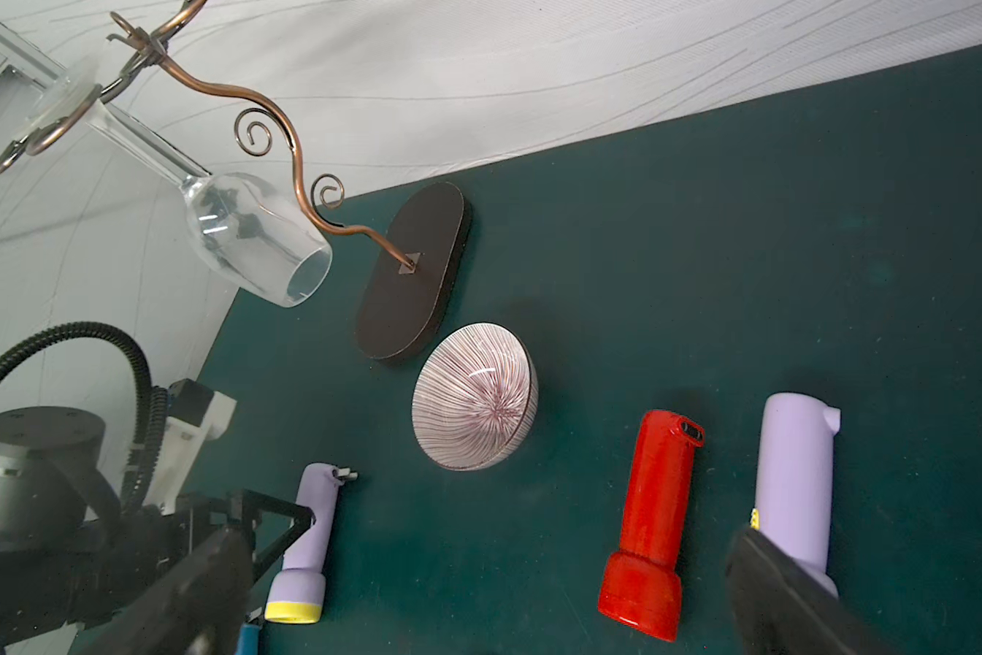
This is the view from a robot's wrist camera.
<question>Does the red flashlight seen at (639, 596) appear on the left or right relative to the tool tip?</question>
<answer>Right</answer>
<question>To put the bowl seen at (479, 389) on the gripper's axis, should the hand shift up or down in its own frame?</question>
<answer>Down</answer>
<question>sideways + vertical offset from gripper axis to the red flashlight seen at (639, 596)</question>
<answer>Right: 9.2 cm, then down: 19.2 cm</answer>
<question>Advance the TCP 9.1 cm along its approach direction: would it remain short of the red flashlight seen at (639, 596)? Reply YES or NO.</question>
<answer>YES</answer>
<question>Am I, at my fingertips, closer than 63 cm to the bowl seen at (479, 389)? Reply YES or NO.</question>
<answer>YES</answer>
